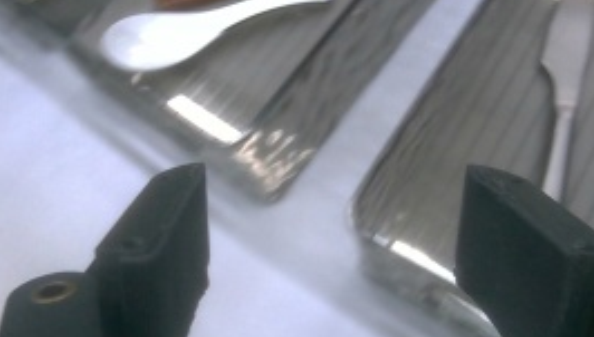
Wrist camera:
Input: is the fork near (568,47) closer than 10 centimeters to the camera
Answer yes or no.
Output: no
Input: From where this photo was taken, how far away is the surface at (485,175)?
Output: ~9.3 centimeters
Input: depth from camera for the surface at (505,103)
Output: ~25.2 centimeters
Input: Please identify which of the surface at (193,228) and the surface at (173,143) is nearest the camera.
Output: the surface at (193,228)
